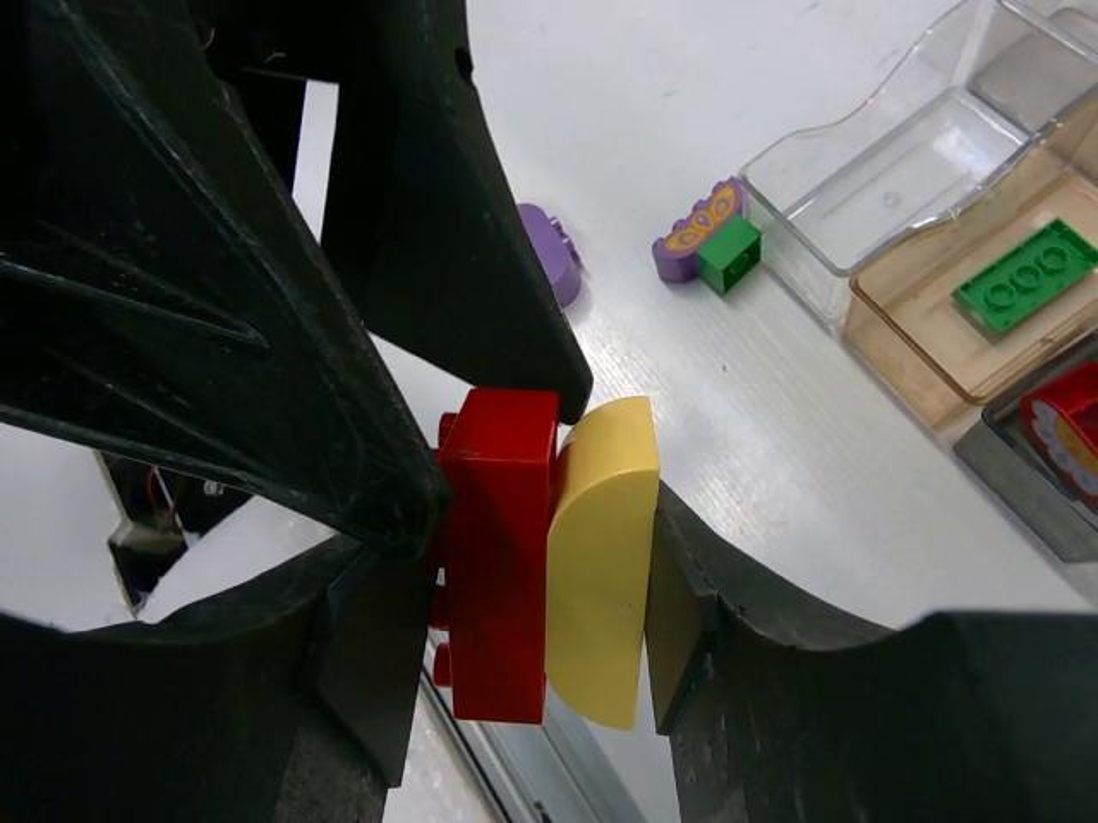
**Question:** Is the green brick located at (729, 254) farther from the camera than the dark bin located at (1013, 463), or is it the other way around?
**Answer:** green brick

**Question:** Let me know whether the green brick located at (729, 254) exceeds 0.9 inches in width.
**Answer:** yes

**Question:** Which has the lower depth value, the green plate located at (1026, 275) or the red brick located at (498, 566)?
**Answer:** red brick

